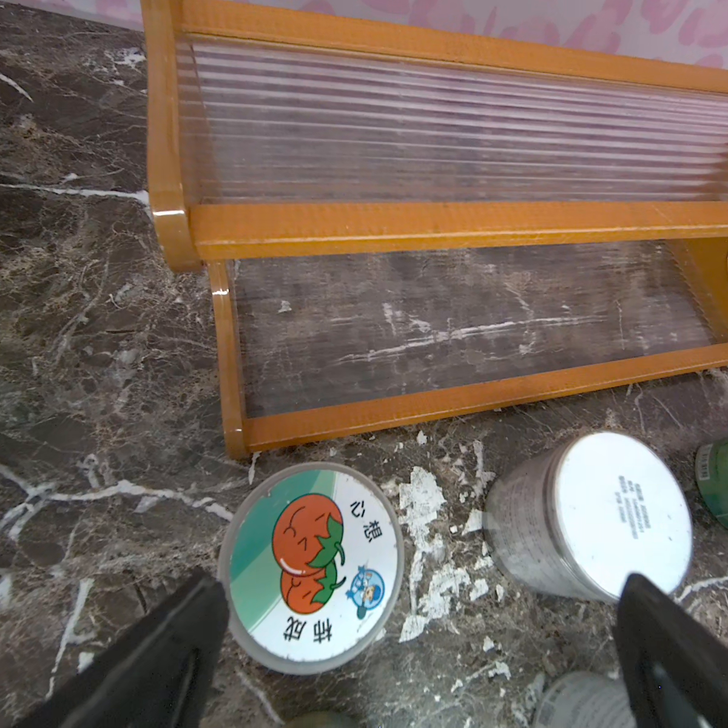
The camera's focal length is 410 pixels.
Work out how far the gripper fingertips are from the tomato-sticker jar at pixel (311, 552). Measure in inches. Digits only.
4.2
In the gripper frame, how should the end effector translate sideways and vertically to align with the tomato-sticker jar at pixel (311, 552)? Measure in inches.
left 1.9, down 2.7
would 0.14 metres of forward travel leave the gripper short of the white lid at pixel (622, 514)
No.
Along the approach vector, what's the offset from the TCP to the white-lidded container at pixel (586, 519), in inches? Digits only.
3.6
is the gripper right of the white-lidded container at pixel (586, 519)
No.
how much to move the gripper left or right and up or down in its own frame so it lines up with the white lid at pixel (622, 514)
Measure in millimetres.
right 110, down 78
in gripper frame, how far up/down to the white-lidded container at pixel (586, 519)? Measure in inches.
down 3.0
